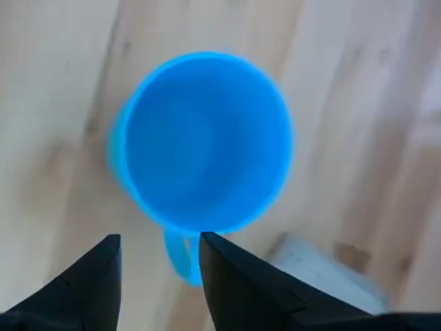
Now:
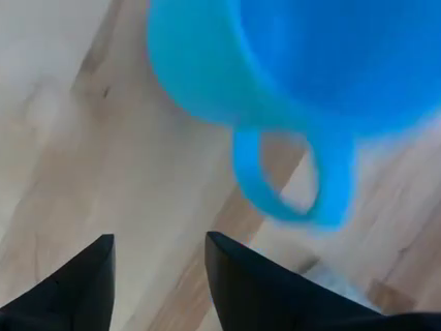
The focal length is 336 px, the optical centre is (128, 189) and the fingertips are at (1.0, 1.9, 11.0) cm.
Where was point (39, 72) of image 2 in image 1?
[54, 137]
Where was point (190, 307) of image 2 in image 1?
[196, 310]
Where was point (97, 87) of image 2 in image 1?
[98, 139]
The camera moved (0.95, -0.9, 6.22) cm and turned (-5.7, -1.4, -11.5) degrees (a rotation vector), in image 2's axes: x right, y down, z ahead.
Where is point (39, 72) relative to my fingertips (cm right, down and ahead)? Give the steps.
Match in image 1: (54, 137)
Lens distortion: small
Corrected for the turn = (54, 137) rotated by (5.7, 1.4, 11.5) degrees = (76, 89)
Shift in x = 76 − 39 = 37 px
Pixels from centre = 76 − 128 = -52 px
Depth = (focal length × move right − pixels from centre × move ahead) / shift = (336 × 0.95 − (-52) × 6.22) / 37 = (319.2 − (-323.44)) / 37 = 642.64 / 37 = 17.4 cm
Right of the camera = (x − centre x) × depth / focal length = (39 − 128) × 17.4 / 336 = -4.6 cm
Down from the camera = (y − centre y) × depth / focal length = (72 − 189) × 17.4 / 336 = -6.1 cm
Offset = (right, down, depth) − fingertips = (-4.6, -6.1, 17.4) − (1.0, 1.9, 11.0) = (-5.6, -8.0, 6.4) cm
If I closed now, would that point be between the fingertips? no
